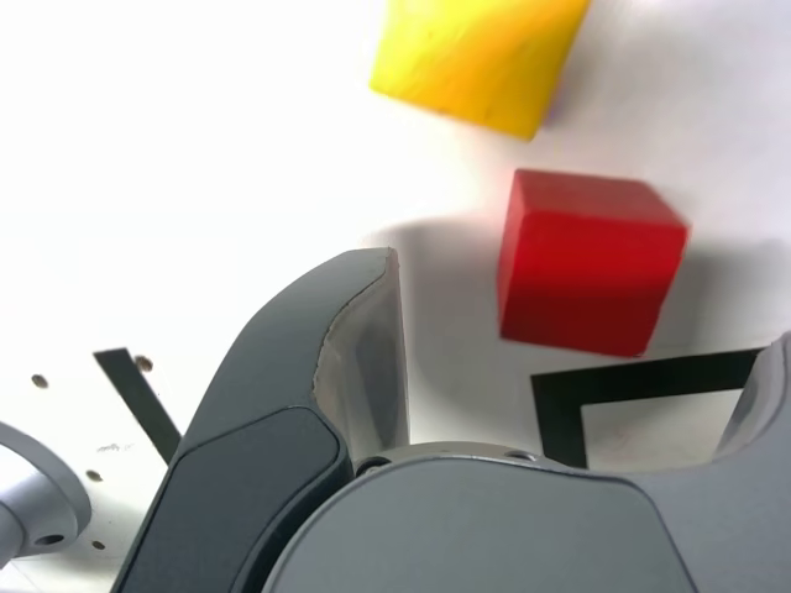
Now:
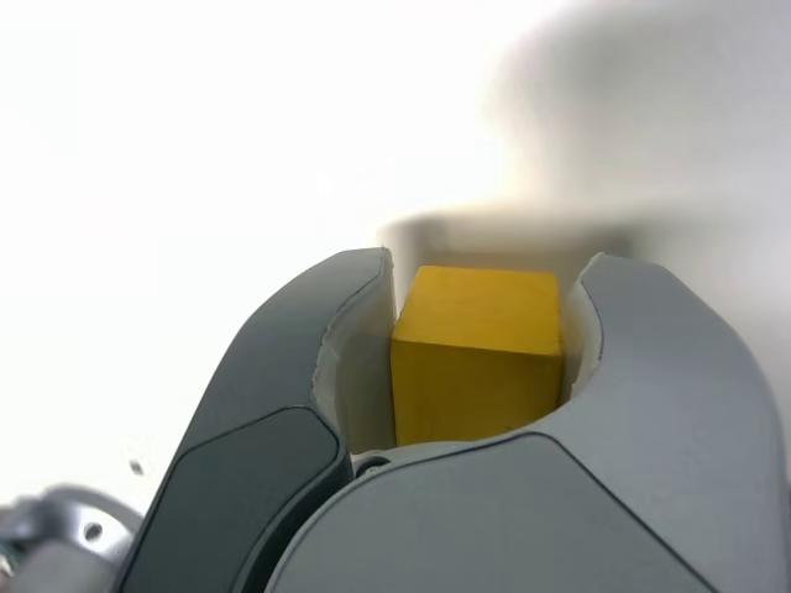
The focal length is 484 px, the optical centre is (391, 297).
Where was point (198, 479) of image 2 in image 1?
on the gripper
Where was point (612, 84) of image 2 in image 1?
out of view
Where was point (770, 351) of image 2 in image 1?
out of view
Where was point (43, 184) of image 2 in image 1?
out of view
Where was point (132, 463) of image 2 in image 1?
[37, 376]
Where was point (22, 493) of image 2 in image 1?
out of view
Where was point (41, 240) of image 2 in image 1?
out of view
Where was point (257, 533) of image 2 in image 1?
on the gripper
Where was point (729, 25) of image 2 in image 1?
out of view
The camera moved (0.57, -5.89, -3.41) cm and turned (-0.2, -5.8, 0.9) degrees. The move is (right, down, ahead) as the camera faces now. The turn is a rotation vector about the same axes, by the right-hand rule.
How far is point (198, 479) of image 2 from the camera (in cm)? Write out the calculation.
Match in image 1: it moves with the camera, so can't triangulate
Depth ≈ 6.6 cm
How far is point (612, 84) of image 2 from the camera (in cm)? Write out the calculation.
Match in image 1: out of view, so can't triangulate
Depth ≈ 13.4 cm
